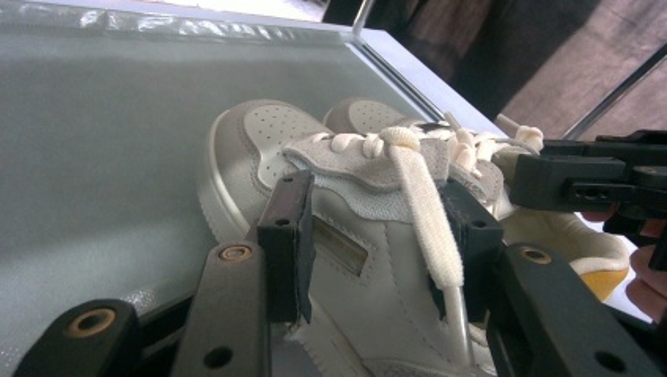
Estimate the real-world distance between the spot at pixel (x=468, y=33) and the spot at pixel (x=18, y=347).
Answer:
1459 mm
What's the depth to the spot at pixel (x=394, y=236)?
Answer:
89 mm
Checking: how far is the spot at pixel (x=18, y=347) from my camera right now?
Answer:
110 mm
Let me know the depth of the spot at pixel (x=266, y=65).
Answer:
299 mm
